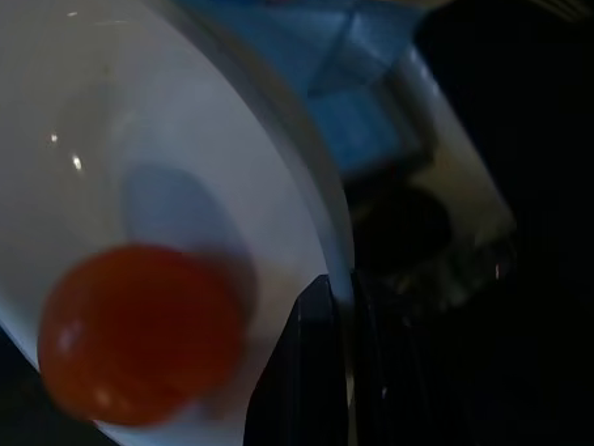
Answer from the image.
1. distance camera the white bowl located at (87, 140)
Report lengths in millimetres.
171 millimetres
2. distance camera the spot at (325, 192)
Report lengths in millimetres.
94 millimetres
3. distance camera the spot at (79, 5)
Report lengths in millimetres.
127 millimetres
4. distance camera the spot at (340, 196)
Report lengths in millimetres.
101 millimetres
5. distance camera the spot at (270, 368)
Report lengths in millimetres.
82 millimetres
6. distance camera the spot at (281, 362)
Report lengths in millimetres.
81 millimetres
